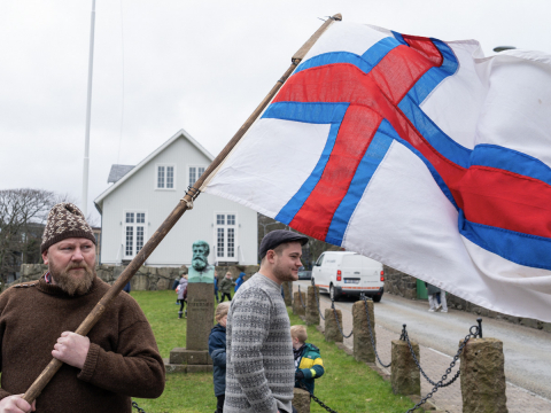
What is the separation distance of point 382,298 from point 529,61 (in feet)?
69.8

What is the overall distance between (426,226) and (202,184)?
1.28 m

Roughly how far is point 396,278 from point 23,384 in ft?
82.0

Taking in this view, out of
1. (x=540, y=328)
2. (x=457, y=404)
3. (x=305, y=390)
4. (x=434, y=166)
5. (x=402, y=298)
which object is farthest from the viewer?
(x=402, y=298)

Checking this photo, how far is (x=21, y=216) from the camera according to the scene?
147 ft

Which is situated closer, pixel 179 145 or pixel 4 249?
pixel 179 145

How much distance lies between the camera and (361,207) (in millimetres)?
2950

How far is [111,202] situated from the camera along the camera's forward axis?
102 feet

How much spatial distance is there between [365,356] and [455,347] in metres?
2.93

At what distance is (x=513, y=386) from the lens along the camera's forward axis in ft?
25.8

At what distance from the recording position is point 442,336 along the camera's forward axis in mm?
12471

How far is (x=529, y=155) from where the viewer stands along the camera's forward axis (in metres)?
2.97

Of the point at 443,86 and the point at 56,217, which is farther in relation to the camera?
the point at 443,86

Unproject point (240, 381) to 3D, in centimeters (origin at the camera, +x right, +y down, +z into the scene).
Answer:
(-18, 90, 262)

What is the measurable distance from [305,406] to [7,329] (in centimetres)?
325

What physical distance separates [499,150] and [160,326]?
1315 centimetres

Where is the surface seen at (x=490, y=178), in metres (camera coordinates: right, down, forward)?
(1.26, -0.16, 2.98)

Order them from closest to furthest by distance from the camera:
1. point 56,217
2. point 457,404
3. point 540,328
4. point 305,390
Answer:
point 56,217 < point 305,390 < point 457,404 < point 540,328

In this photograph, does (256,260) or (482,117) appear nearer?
(482,117)

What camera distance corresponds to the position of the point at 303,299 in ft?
58.9

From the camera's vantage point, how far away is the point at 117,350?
2.47 meters

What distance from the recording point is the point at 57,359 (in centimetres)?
226

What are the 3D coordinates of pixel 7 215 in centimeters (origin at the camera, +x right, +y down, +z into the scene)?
(-2347, 75, 4486)
